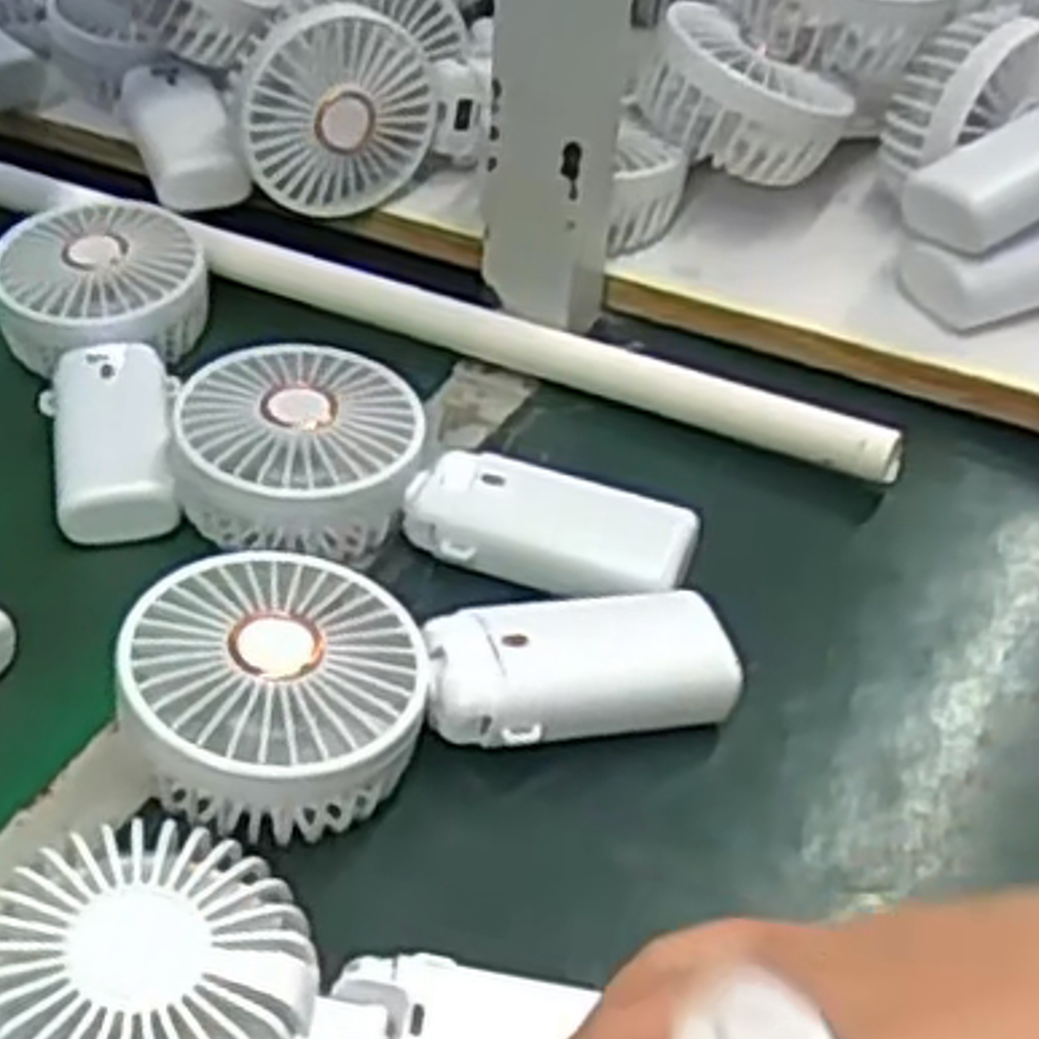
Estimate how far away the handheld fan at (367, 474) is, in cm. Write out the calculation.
Endpoints: (169, 438), (695, 514)
Physical span ≈ 18.7 cm
Span in pixels = √((695 − 169)² + (514 − 438)²) = 531 px
Focal length ≈ 1550 px
Depth = focal length × physical span ÷ span in pixels = 1550 × 18.7 ÷ 531 = 54.6 cm
